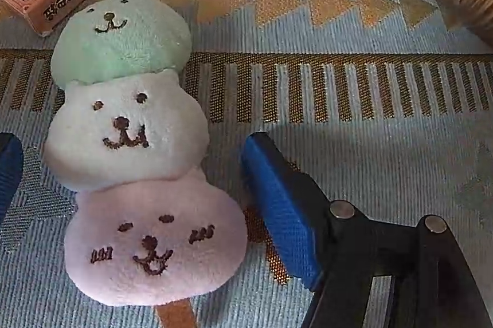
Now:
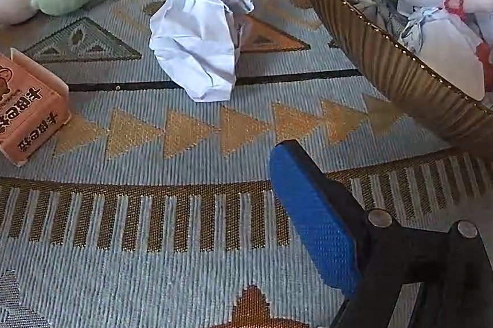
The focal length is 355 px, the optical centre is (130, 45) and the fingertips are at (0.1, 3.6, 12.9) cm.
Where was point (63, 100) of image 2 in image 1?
out of view
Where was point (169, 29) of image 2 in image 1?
out of view
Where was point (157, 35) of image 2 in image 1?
out of view
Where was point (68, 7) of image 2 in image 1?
out of view
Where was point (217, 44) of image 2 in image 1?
out of view
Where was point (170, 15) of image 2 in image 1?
out of view
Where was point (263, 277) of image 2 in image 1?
[303, 154]
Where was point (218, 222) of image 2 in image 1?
[254, 92]
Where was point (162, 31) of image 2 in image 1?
out of view
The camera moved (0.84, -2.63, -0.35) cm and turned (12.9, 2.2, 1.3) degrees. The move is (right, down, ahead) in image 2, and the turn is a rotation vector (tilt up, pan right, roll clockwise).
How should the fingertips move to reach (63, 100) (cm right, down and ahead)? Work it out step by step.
Same point in image 1: out of view, so can't triangulate
Depth ≈ 17.3 cm
Right of the camera = (x - centre x) · depth / focal length = (63 - 130) · 17.3 / 355 = -3.3 cm
Down from the camera = (y - centre y) · depth / focal length = (100 - 45) · 17.3 / 355 = 2.7 cm
Offset = (right, down, depth) - fingertips = (-3.3, 2.7, 17.3) - (0.1, 3.6, 12.9) = (-3.4, -0.9, 4.4) cm
Between the fingers? no
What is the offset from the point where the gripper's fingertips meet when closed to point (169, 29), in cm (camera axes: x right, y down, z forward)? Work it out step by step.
Same point in image 1: out of view, so can't triangulate
Depth ≈ 16.5 cm
Right of the camera = (x - centre x) · depth / focal length = (169 - 130) · 16.5 / 355 = 1.8 cm
Down from the camera = (y - centre y) · depth / focal length = (29 - 45) · 16.5 / 355 = -0.7 cm
Offset = (right, down, depth) - fingertips = (1.8, -0.7, 16.5) - (0.1, 3.6, 12.9) = (1.7, -4.3, 3.6) cm
Between the fingers? no
